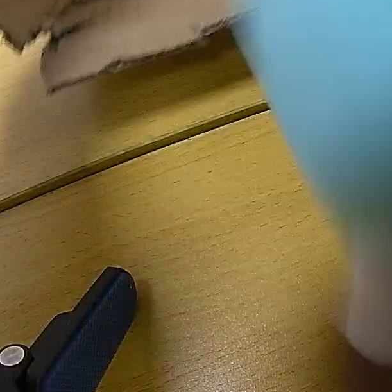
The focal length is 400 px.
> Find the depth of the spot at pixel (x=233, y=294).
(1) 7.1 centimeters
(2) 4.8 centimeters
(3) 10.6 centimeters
3
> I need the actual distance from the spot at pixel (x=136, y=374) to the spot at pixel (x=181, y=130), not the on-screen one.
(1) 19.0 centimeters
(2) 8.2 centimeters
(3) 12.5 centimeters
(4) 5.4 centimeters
2
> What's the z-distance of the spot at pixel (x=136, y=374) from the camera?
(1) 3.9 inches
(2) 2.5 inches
1
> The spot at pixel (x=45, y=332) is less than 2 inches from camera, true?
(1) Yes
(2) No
2
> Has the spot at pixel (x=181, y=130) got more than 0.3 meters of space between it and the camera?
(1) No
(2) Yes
1
